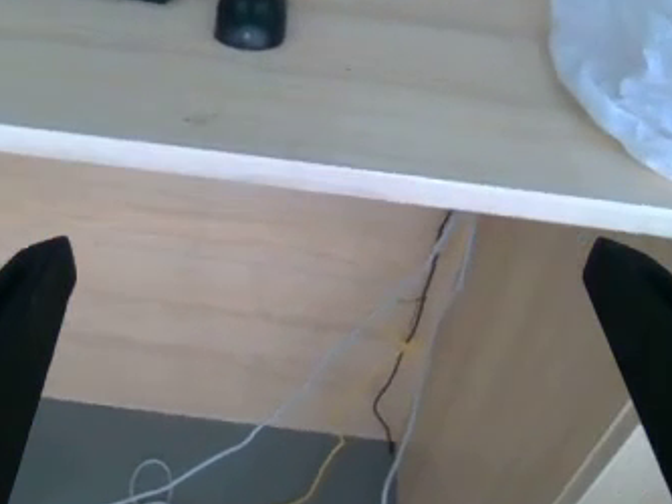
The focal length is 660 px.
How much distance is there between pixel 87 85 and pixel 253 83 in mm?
102

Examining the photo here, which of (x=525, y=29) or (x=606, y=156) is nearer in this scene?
(x=606, y=156)

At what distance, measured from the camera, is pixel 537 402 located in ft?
2.267

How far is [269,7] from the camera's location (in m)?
0.471

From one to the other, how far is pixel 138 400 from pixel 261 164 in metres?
1.035

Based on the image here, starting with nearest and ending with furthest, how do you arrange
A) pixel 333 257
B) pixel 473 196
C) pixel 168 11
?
pixel 473 196 < pixel 168 11 < pixel 333 257

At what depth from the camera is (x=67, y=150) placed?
1.160 ft

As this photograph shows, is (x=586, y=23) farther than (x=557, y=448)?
No

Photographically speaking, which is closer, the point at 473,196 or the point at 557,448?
the point at 473,196

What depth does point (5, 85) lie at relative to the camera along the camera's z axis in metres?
0.381

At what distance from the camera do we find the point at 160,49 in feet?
1.459

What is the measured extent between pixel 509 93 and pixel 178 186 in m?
0.590

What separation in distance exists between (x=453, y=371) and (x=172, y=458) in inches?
23.50

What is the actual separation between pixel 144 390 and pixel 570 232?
0.882 meters

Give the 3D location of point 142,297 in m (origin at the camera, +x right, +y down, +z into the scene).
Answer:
(-0.320, 0.076, 1.082)

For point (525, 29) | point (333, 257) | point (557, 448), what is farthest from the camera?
point (333, 257)

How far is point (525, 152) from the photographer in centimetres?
40.2

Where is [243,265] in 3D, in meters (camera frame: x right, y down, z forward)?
(-0.144, 0.022, 1.035)

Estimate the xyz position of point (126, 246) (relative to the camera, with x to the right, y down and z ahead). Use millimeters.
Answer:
(-323, -7, 1009)

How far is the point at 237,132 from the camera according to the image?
375 mm

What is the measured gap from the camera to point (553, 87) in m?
0.480

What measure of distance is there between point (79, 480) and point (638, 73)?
3.826 feet

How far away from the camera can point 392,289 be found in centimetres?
106.0
